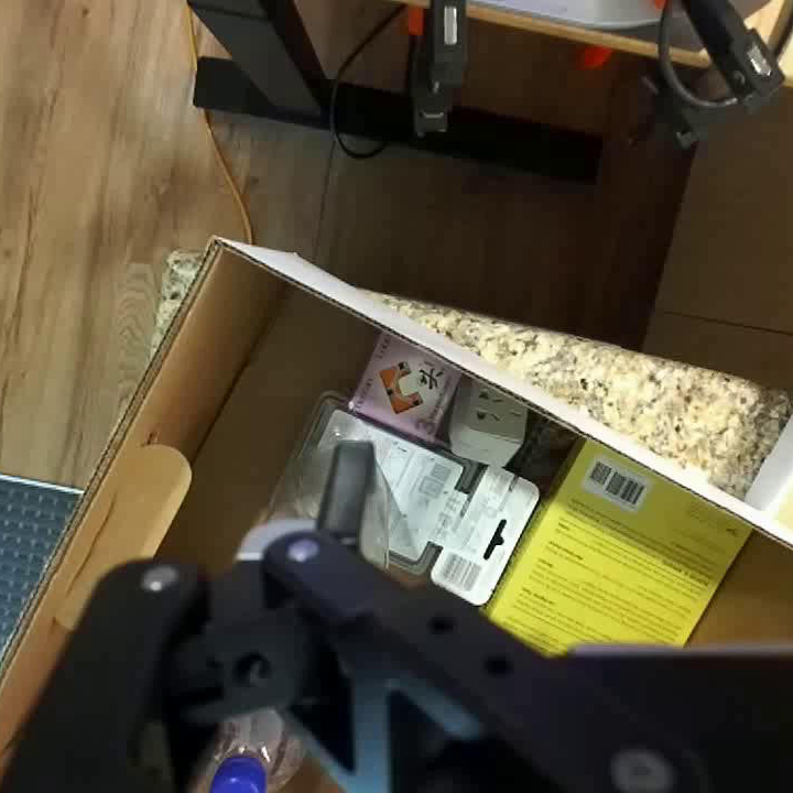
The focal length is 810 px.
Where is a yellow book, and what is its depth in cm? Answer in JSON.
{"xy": [632, 546], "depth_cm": 58.4}
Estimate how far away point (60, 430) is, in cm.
146.3
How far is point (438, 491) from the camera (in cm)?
57.9
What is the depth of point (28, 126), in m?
1.376
